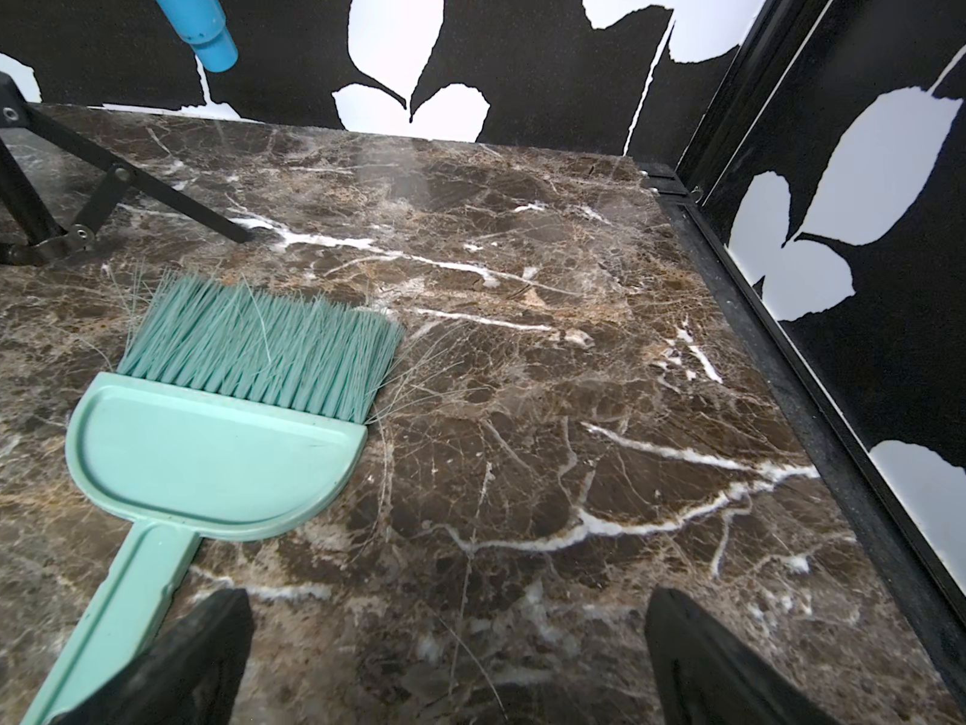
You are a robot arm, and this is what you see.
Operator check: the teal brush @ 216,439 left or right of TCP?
left
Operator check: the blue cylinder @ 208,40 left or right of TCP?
left
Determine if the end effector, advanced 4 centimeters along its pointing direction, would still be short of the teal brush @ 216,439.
yes
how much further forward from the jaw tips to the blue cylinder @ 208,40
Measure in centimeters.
approximately 24.5 centimeters
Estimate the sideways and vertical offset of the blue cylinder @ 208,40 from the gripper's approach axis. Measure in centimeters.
left 14.7 centimeters, up 14.7 centimeters
